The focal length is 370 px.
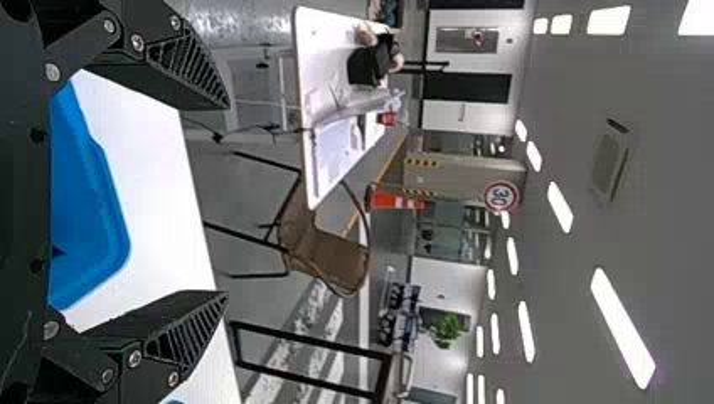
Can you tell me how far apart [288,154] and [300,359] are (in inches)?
76.27

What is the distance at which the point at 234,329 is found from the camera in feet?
6.97

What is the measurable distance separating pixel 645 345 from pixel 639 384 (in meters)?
0.31

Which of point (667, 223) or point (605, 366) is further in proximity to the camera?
point (605, 366)

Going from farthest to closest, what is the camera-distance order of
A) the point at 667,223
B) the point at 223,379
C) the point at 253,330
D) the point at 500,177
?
1. the point at 500,177
2. the point at 667,223
3. the point at 253,330
4. the point at 223,379

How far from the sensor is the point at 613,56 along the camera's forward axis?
4.07 meters

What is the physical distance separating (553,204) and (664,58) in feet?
9.21

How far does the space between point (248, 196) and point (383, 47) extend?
3.904 feet

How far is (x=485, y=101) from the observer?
9198 millimetres

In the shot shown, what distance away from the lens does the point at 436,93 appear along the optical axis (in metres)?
9.48

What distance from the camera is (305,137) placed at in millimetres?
1077

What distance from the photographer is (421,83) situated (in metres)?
9.47

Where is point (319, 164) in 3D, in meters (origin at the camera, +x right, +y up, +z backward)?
(-0.125, 0.119, -1.191)

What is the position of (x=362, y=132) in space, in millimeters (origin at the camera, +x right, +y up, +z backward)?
(25, 320, -1701)

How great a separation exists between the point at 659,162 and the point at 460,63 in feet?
22.48

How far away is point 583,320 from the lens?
409.8cm

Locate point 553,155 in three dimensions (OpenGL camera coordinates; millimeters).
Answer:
(3216, 740, -5957)

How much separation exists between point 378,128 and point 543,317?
193.13 inches

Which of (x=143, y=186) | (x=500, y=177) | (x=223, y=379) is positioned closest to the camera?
(x=143, y=186)

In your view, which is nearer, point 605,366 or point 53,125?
point 53,125

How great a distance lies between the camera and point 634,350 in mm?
2943

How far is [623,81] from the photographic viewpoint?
3756mm
